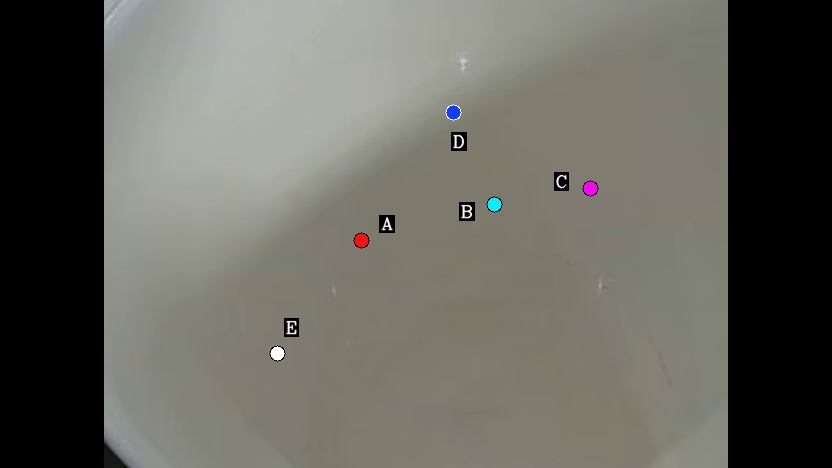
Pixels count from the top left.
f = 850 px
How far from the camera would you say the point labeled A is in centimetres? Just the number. 14.6
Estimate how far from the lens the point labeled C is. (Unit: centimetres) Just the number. 13.6
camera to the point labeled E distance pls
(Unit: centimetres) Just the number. 13.6
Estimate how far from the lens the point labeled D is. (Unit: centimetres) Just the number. 13.5
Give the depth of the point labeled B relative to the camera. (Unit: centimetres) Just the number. 14.5
